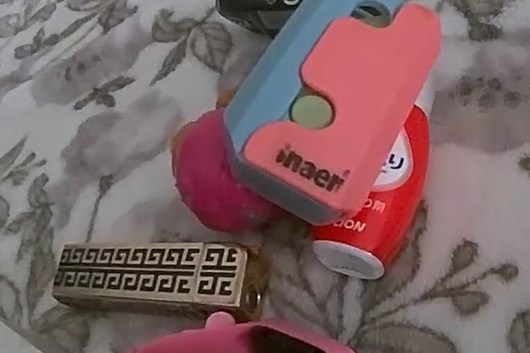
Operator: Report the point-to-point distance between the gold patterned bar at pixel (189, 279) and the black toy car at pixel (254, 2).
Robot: around 110 millimeters
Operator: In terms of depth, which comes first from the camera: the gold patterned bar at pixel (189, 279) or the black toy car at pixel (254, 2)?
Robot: the gold patterned bar
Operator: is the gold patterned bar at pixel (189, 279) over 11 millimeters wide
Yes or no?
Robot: yes
